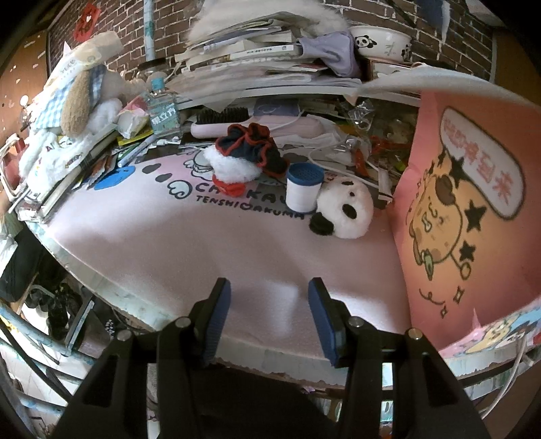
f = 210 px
* **the white container at x=305, y=177 breadth:** 2.6 centimeters
* **the white container at x=305, y=177 real-world length:** 4.3 centimeters
* **point-to-point distance the plush toy at x=344, y=212–the white container at x=305, y=177:** 4.1 centimeters
* **the plush toy at x=344, y=212 distance to camera:** 14.6 centimeters
